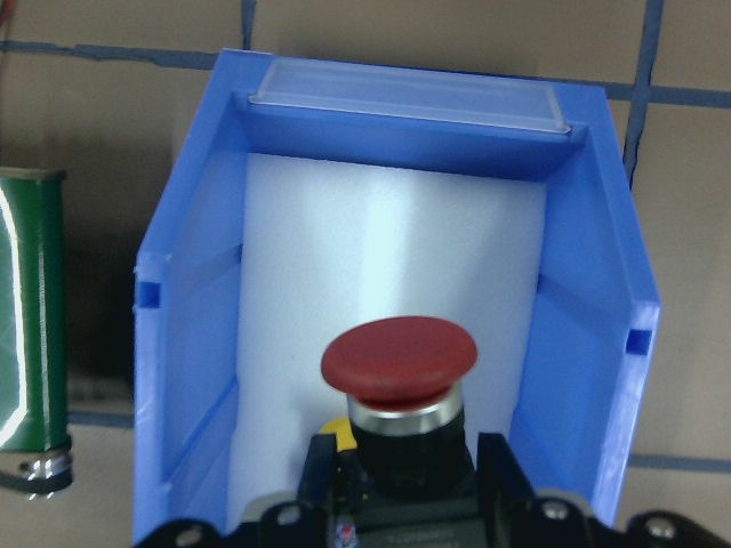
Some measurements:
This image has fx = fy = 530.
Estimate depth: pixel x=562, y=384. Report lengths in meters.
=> The depth is 0.264 m.
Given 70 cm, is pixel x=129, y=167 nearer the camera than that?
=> Yes
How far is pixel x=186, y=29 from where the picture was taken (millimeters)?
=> The depth is 321 mm.
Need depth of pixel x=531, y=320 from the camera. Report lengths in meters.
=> 0.311 m, roughly.
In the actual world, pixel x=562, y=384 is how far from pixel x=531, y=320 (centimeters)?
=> I get 5.5 cm.
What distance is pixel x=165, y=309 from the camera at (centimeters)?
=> Roughly 20.5 cm from the viewpoint.
